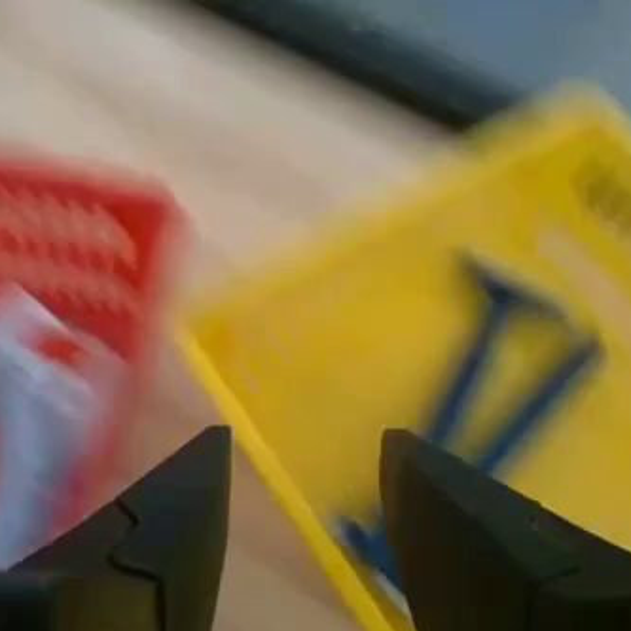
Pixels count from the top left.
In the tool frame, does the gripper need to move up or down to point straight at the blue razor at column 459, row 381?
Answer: down
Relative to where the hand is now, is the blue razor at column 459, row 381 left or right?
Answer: right
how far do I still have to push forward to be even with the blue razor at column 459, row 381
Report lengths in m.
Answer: 0.092
